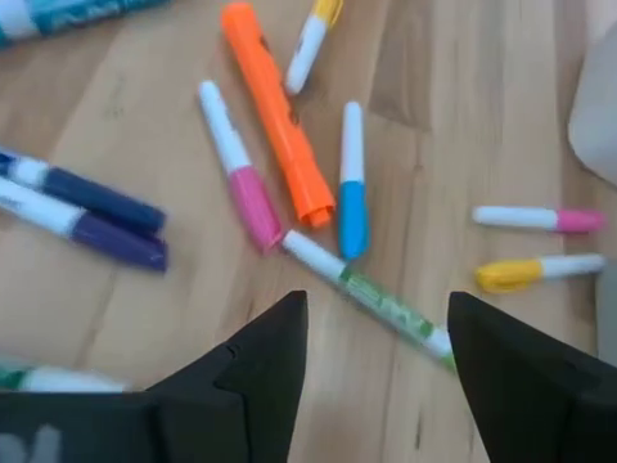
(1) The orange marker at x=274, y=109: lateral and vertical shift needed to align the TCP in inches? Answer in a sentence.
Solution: Correction is 1.6 inches to the left and 1.6 inches up.
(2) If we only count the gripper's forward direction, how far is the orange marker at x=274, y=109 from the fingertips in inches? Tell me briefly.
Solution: 4.3 inches from the fingertips.
